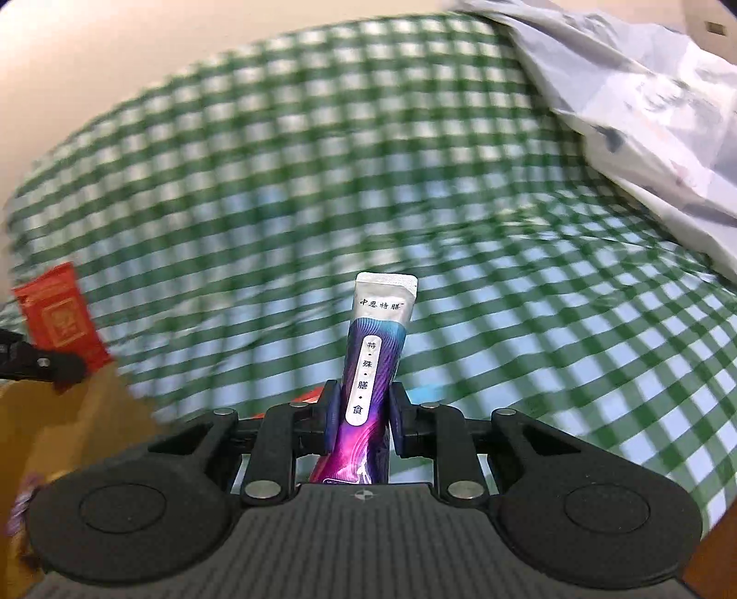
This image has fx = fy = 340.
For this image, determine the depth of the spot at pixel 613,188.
58 cm

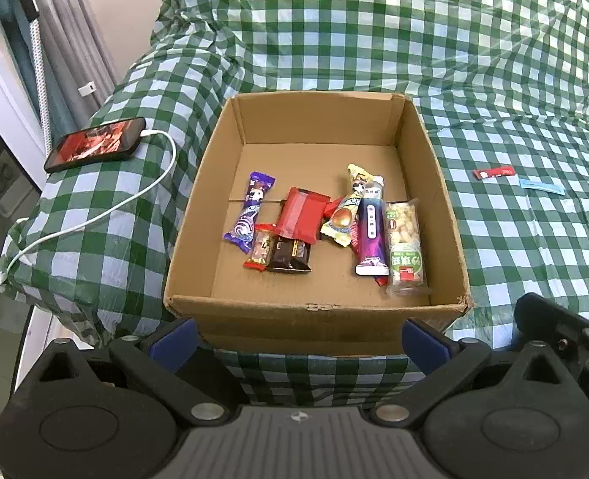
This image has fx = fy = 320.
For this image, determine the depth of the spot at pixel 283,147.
50 cm

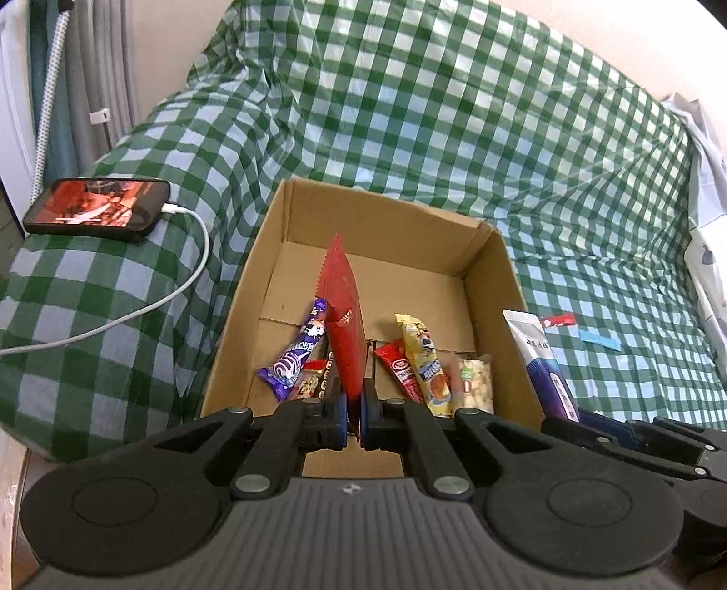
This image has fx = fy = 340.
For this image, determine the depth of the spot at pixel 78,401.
16 cm

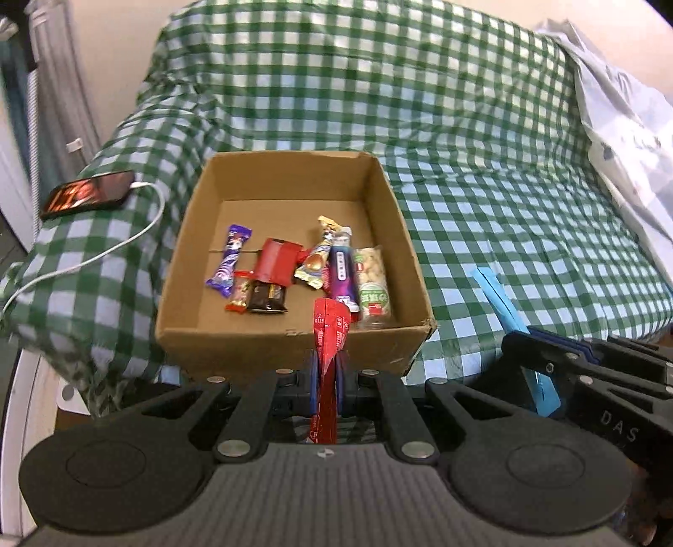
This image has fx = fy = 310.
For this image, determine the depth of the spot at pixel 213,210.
47 cm

